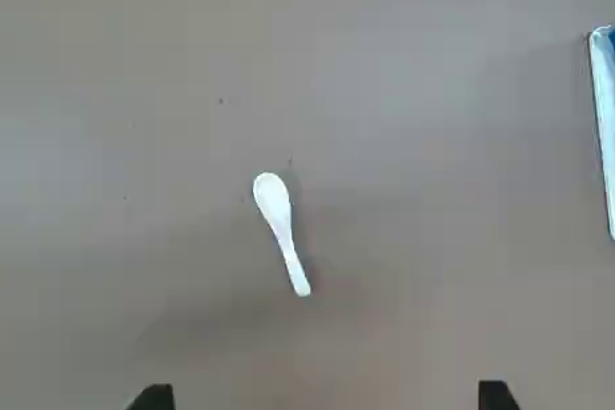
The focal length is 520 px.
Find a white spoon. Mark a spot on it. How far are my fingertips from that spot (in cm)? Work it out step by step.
Where the fingertips would meet: pixel (331, 385), depth: about 15.6 cm
White spoon: pixel (270, 195), depth: about 56.0 cm
Ahead = object depth - fingertip depth = 56.0 - 15.6 = 40.4 cm
Right of the fingertips: about -8.8 cm
Down from the fingertips: about -6.5 cm
Straight-line distance = sqrt(ahead^2 + right^2 + down^2) = sqrt(40.4^2 + (-8.8)^2 + (-6.5)^2) = 41.9 cm
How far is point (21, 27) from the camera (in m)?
0.554
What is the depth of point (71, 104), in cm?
56.6
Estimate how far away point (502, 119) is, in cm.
56.8
